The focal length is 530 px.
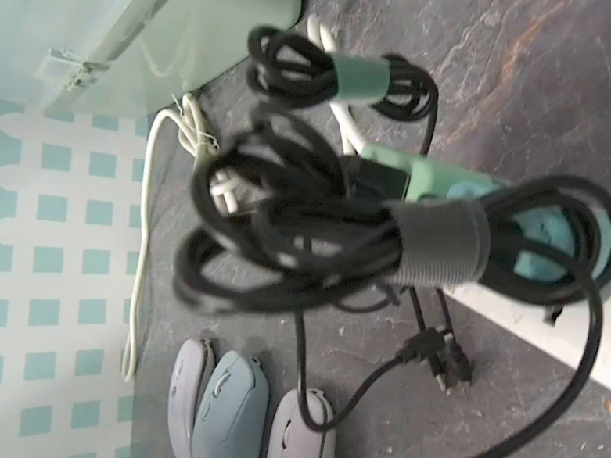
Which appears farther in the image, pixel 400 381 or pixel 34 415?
pixel 34 415

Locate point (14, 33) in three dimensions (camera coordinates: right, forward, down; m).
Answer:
(-0.210, 0.478, -0.138)

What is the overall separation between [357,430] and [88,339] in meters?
0.550

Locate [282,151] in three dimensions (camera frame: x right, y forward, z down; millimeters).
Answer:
(-3, 108, -14)

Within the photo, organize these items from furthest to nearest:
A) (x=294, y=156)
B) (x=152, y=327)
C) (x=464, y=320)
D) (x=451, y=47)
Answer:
(x=152, y=327) → (x=451, y=47) → (x=464, y=320) → (x=294, y=156)

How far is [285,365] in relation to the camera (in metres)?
0.397

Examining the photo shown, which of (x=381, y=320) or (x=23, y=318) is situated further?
(x=23, y=318)

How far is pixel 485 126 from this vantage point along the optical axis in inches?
9.61

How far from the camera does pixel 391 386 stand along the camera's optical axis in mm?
292

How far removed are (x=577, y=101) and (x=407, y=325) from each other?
0.467 feet

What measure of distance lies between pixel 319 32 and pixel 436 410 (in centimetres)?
25.4

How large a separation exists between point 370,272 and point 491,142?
16.6 cm

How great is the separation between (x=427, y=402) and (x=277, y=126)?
0.194 m

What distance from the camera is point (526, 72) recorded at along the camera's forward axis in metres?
0.224

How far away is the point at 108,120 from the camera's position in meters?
0.811

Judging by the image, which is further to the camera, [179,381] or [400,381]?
[179,381]

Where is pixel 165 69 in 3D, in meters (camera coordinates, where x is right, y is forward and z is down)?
(-0.114, 0.517, -0.131)

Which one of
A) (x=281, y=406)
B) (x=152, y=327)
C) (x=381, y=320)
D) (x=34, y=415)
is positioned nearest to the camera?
(x=381, y=320)

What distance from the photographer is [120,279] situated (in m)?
0.801

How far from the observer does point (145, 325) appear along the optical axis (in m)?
0.705

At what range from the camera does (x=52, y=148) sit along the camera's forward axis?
2.552 ft

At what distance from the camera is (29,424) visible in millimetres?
740

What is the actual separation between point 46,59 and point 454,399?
425 millimetres
